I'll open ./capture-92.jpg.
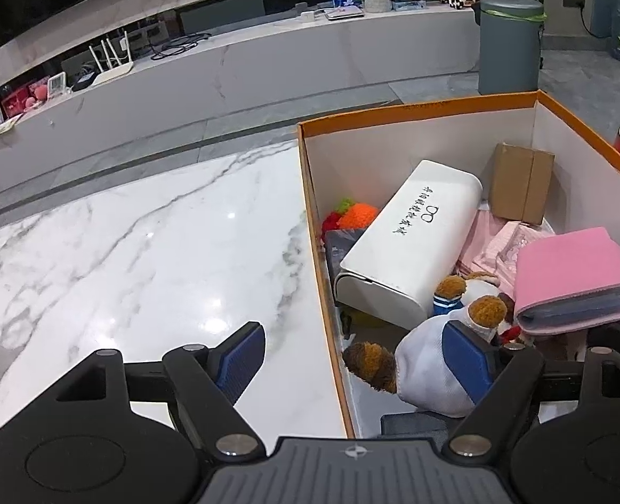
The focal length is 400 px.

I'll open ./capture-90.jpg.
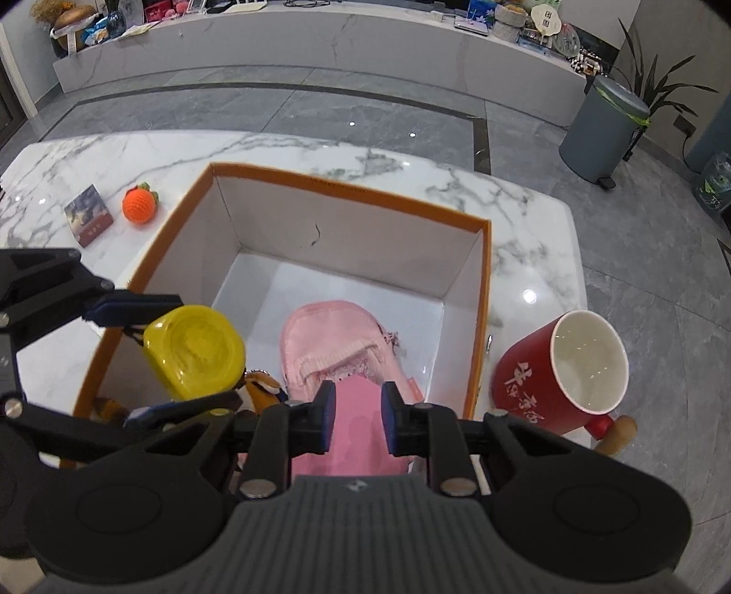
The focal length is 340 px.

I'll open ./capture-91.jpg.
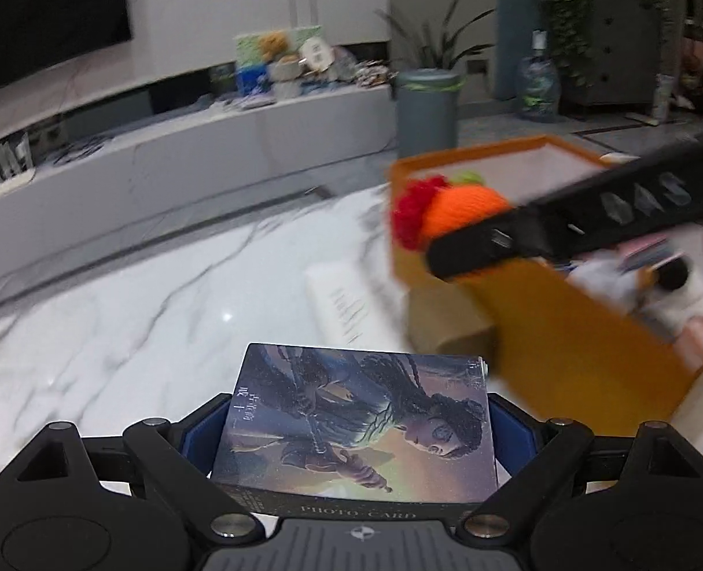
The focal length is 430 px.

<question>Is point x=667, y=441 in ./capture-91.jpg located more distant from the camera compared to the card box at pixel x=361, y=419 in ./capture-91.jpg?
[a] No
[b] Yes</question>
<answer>a</answer>
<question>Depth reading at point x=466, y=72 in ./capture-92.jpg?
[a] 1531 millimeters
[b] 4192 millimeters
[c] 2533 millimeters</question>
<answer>a</answer>
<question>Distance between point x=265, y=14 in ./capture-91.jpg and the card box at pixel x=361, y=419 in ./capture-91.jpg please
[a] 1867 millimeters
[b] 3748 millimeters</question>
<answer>a</answer>
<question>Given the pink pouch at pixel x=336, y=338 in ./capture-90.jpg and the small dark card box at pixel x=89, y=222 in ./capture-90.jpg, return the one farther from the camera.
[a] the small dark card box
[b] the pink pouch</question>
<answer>a</answer>
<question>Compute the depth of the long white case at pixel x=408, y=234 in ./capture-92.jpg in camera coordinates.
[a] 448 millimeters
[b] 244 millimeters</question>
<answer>b</answer>
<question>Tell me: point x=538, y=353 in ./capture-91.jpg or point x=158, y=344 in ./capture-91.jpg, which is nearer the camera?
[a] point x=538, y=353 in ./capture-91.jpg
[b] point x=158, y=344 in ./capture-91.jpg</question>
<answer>a</answer>
